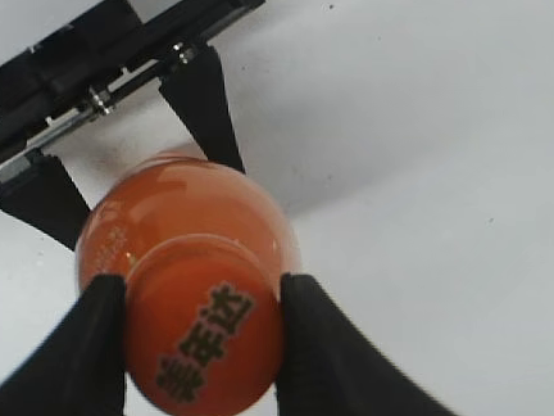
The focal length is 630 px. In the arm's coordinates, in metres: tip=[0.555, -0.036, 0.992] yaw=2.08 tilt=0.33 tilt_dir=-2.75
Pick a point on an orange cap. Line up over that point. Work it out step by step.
Orange cap: pixel (203, 343)
Where the gripper would land: (205, 327)
Gap right in the image ≈ -0.002 m
Gap up in the image ≈ 0.003 m
Image right, in the arm's axes = (cos(yaw), sin(yaw)) = (cos(2.08), sin(2.08)) = (-0.487, 0.873)
Image up, in the arm's axes = (-sin(yaw), cos(yaw)) = (-0.873, -0.487)
Move = gap right × image right + gap up × image up = -0.002 × (-0.487, 0.873) + 0.003 × (-0.873, -0.487) = (-0.002, -0.003) m
Target = tip + move = (0.555, -0.036) + (-0.002, -0.003) = (0.553, -0.039) m
Distance to move = √((-0.002)² + (-0.003)²) = 0.004 m
Lined up before moving (within 0.02 m)? 0.004 < 0.02, so yes
